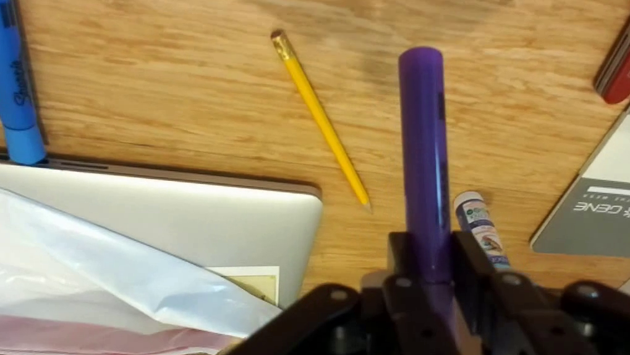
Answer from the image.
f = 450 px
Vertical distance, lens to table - 0.234 metres.
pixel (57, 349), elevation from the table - 0.073 metres.
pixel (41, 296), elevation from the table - 0.032 metres.
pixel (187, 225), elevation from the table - 0.015 metres.
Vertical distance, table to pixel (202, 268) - 0.020 metres.
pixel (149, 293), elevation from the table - 0.044 metres.
